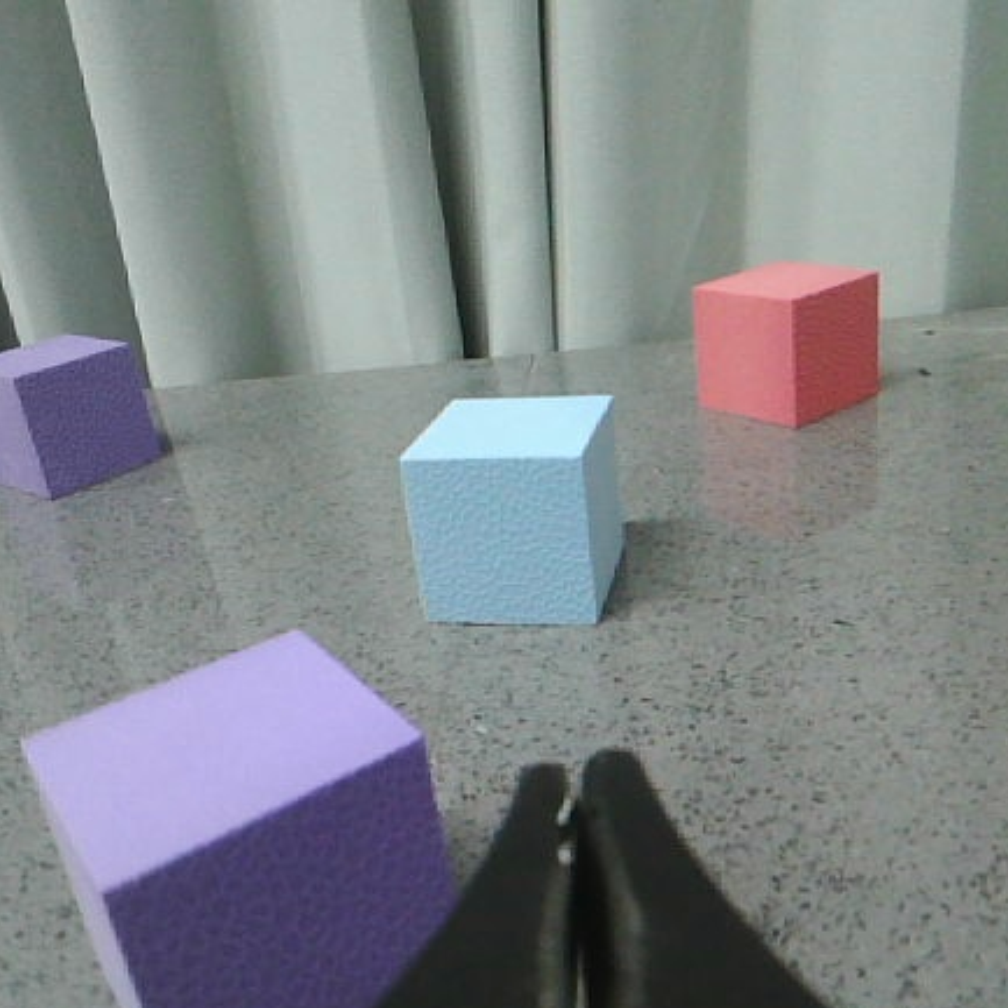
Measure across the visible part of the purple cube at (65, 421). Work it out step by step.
Real span ~ 7.3 cm
Endpoints: (39, 343), (86, 484)
Span in the image = sqrt((86 - 39)**2 + (484 - 343)**2) = 149 px
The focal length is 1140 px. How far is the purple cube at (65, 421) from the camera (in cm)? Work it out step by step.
Depth = focal length * real span / span in the image = 1140 * 7.3 / 149 = 55.9 cm
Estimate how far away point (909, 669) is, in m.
0.330
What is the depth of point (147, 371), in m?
0.757
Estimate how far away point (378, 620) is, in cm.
39.6
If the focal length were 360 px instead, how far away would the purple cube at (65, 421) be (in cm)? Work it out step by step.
Depth = focal length * real span / span in the image = 360 * 7.3 / 149 = 17.6 cm
